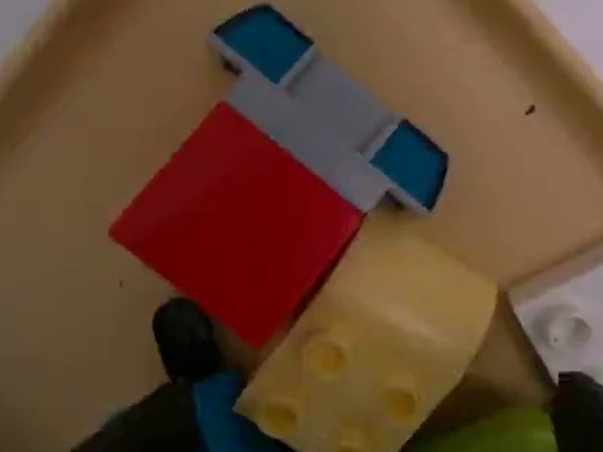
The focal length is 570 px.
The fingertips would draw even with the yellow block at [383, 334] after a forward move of 1.3 cm.
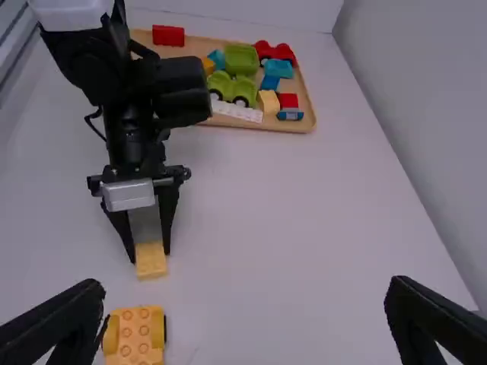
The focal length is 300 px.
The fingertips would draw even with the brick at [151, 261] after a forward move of 19.5 cm.
